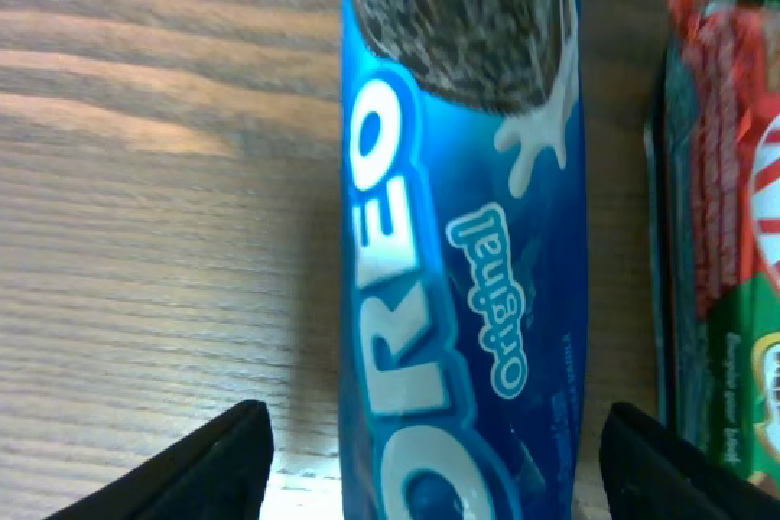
(1) In this wrist-cam shot, should you move up or down to point straight at the KitKat bar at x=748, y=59?
[A] up
[B] down
Solution: A
(2) How far forward until the jaws are level with the KitKat bar? (in m)
Solution: 0.021m
(3) What's the left-right separation from the fingertips to the KitKat bar?
[A] left: 0.058m
[B] right: 0.058m
Solution: B
